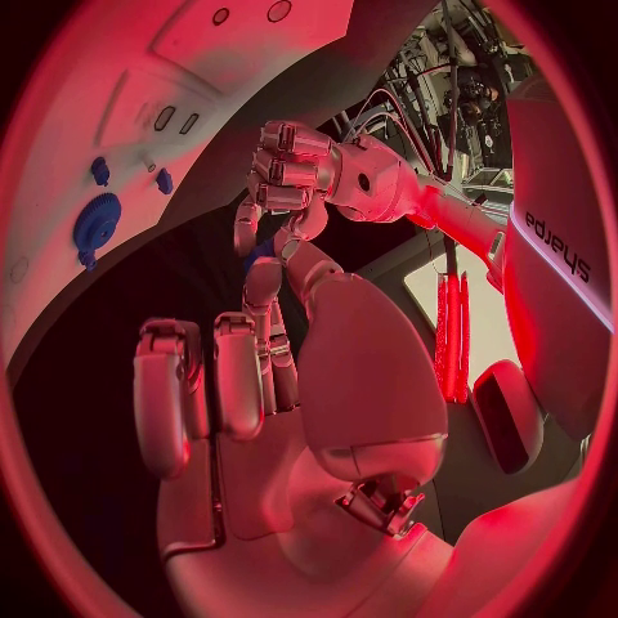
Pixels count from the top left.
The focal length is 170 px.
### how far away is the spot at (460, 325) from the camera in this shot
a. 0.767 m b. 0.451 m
b

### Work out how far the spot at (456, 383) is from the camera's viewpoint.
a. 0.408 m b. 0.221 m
a

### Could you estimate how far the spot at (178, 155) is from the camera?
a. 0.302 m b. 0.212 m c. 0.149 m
c

